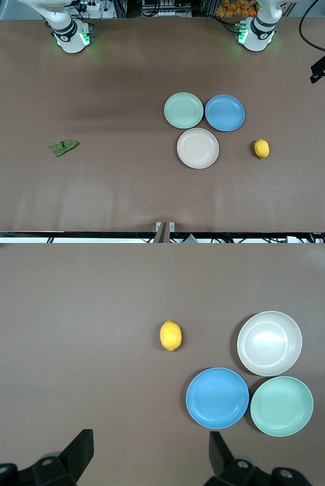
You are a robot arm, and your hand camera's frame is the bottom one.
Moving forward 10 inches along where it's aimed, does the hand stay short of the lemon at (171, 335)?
Yes.

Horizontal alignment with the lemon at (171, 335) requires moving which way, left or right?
The answer is right.

